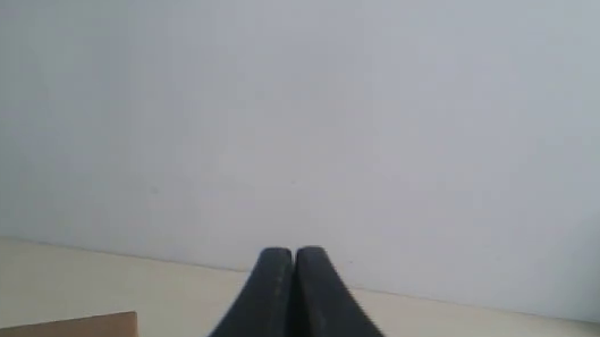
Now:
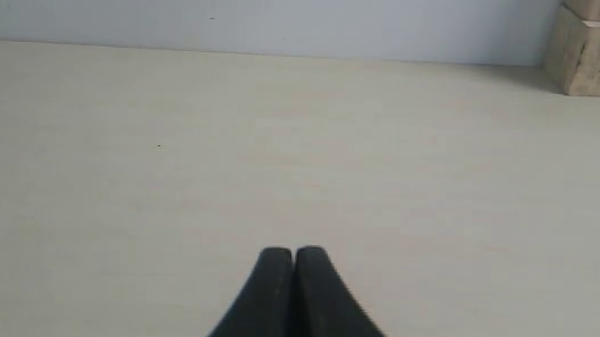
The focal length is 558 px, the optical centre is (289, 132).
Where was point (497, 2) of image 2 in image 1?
[588, 272]
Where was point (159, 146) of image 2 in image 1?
out of view
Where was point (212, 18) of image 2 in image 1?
[348, 261]
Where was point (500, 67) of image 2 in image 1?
[596, 325]
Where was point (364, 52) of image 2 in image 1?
[473, 299]
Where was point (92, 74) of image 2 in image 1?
hidden
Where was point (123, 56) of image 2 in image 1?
hidden
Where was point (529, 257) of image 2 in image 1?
out of view
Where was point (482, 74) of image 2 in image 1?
[579, 332]
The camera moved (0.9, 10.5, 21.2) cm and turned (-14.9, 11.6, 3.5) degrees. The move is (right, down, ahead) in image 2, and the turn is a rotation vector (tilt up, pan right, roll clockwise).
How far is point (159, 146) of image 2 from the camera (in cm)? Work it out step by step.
In image 1: out of view, so can't triangulate
Depth by eye: about 49.4 cm
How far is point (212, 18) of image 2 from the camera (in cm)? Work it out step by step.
In image 1: (348, 261)
Lens distortion: small
Corrected for the turn = (348, 261) rotated by (14.9, -11.6, -3.5) degrees = (237, 113)
Shift in y = 113 - 18 = 95 px
Pixels from centre = 113 - 132 = -19 px
Depth = (focal length * move down - pixels from centre * move ahead) / shift = (558 * 10.5 - (-19) * 21.2) / 95 = (5859 - (-402.8)) / 95 = 6261.8 / 95 = 65.9 cm
